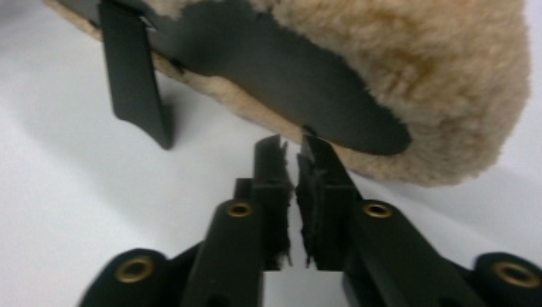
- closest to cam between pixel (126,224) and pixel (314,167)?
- Pixel (314,167).
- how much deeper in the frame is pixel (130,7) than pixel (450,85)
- 6.2 centimeters.
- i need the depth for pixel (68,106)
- 19.7 centimeters.
